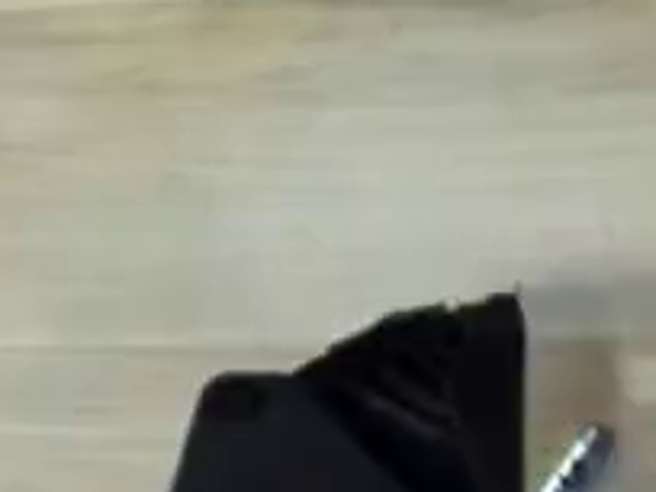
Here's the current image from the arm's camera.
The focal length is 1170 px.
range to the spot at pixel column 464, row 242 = 443 millimeters.
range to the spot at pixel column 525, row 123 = 441 millimeters.
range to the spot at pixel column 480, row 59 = 449 millimeters.
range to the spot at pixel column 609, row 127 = 431 millimeters.
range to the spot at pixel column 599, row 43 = 435 millimeters.
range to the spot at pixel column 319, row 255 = 459 millimeters.
